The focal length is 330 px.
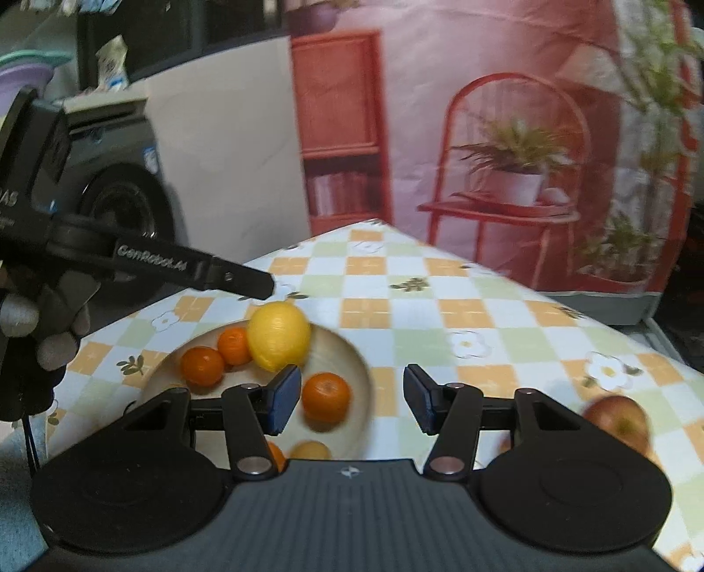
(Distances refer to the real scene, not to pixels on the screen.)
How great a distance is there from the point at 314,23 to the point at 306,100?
0.638ft

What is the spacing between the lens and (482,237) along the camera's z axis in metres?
0.790

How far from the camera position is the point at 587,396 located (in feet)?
0.732

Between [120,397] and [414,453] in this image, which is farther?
[120,397]

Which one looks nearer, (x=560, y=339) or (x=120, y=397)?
(x=120, y=397)

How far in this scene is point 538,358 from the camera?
0.892ft

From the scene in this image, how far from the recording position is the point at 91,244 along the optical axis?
0.329 ft

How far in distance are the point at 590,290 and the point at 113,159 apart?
1.563 metres

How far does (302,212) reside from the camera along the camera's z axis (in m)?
1.096

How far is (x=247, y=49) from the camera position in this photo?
827mm

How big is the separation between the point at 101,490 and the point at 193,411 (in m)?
0.045

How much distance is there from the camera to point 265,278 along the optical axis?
0.193 m

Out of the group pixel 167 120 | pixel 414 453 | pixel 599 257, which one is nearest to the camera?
pixel 414 453

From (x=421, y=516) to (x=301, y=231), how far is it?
113.3 cm

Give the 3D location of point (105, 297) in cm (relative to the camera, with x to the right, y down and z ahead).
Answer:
(-74.5, 2.2, 79.7)

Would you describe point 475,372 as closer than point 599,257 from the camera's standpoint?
Yes

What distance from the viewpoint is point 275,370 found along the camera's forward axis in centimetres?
25.6

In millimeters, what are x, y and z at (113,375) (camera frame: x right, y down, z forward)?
(-256, 92, 279)

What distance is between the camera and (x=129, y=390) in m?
0.262

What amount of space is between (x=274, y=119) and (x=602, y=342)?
105.3 centimetres

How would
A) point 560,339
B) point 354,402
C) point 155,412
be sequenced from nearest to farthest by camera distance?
point 155,412 < point 354,402 < point 560,339

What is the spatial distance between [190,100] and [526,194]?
111.8 cm

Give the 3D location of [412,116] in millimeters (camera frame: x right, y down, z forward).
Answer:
(138, -389, 652)
